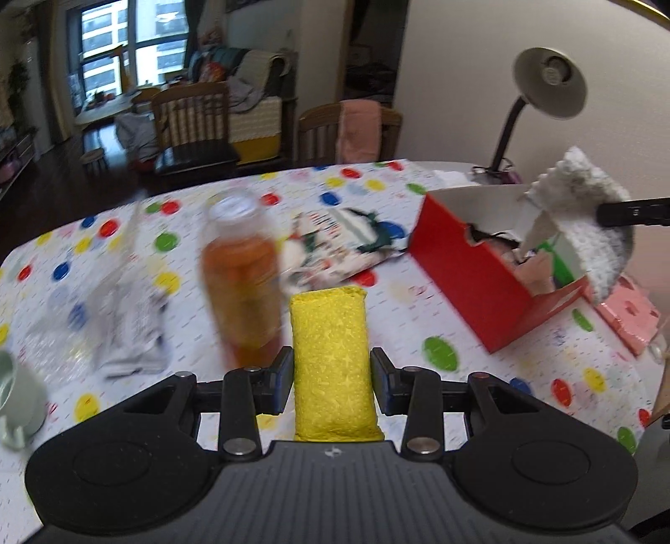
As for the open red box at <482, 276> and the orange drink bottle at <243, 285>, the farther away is the open red box.
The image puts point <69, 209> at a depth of 173.7 centimetres.
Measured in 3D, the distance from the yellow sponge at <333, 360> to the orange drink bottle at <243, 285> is 10.1 centimetres.
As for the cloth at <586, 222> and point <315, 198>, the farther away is point <315, 198>.
